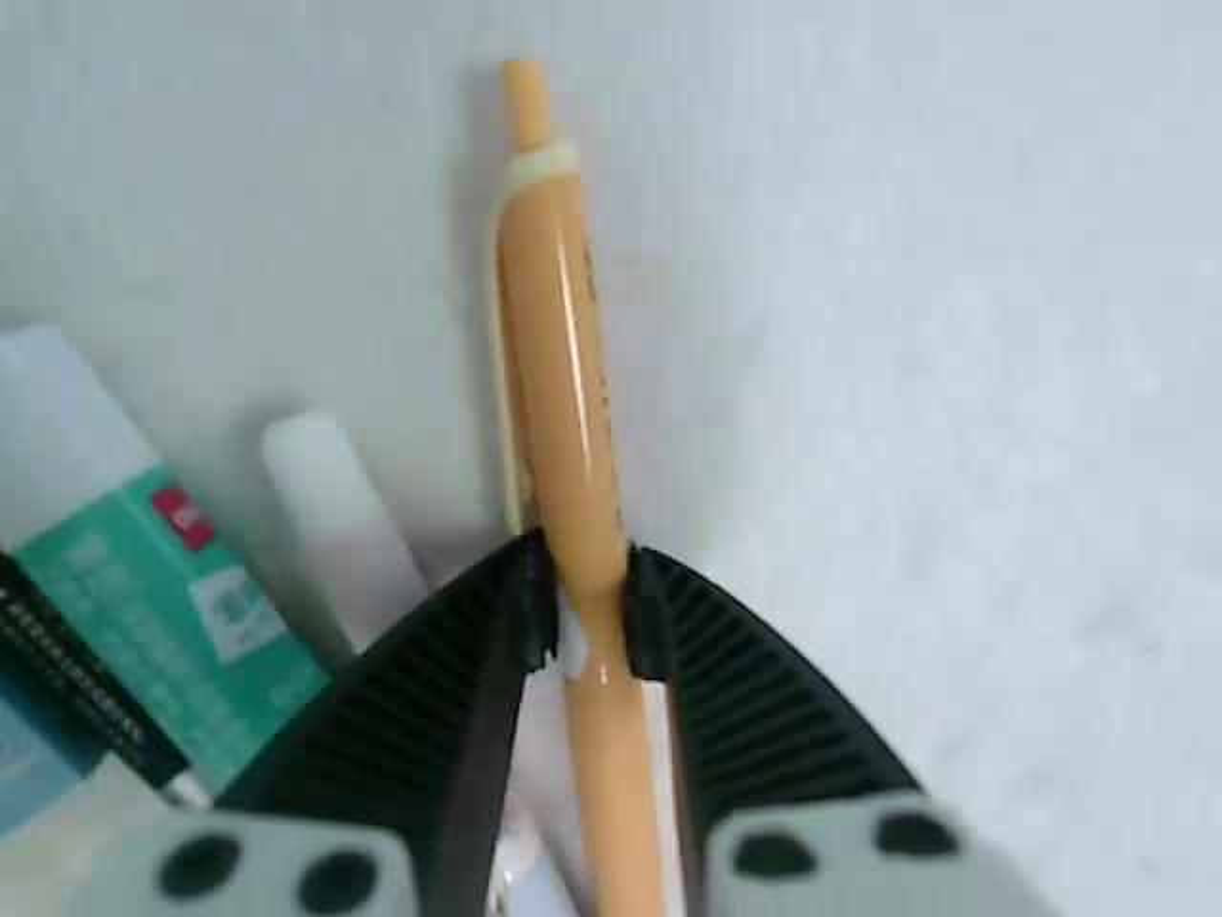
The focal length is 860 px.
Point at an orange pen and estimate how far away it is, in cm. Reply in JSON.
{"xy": [564, 344], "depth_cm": 12.4}
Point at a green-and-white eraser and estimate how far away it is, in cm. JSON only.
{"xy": [174, 612], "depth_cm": 12.3}
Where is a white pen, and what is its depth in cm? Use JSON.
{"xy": [354, 505], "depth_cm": 13.2}
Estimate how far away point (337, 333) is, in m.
0.127
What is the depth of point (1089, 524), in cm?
13.7
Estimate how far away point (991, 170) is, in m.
0.123
